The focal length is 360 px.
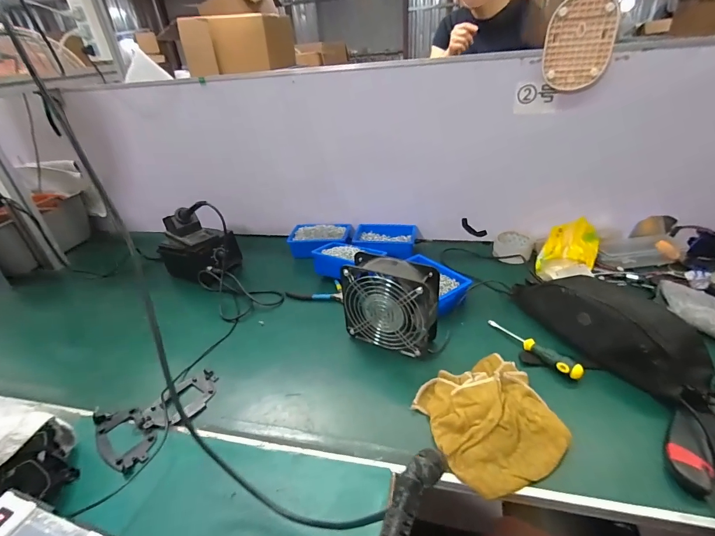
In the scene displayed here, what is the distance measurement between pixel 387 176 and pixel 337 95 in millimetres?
227

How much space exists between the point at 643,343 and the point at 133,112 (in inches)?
49.24

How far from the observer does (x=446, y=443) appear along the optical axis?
1.447 feet

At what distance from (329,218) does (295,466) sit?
0.65 m

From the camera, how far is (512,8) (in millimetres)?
1397

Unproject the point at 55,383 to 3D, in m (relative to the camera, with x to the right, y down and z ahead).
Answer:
(-0.546, 0.208, 0.649)

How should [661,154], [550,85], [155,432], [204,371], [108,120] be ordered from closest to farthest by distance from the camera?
[155,432] → [204,371] → [550,85] → [661,154] → [108,120]

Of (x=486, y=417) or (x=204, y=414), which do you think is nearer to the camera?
(x=486, y=417)

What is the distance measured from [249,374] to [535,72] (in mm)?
775

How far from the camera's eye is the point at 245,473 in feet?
1.32

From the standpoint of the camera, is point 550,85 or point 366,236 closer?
point 550,85

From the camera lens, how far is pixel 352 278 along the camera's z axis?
574mm

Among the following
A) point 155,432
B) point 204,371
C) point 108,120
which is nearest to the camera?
point 155,432

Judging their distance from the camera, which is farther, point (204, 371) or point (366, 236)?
point (366, 236)

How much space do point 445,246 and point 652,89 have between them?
59.7 centimetres

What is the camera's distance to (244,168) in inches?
33.90

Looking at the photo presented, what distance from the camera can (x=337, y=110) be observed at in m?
0.88

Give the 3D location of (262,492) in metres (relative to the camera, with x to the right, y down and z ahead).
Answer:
(-0.102, 0.240, 0.385)

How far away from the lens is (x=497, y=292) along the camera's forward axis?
0.75m

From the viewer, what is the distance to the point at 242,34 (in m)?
2.17

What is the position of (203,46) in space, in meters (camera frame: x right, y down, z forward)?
(-0.940, -1.354, 2.198)

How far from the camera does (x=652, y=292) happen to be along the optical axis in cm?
67.2

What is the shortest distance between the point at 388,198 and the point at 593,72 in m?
0.49
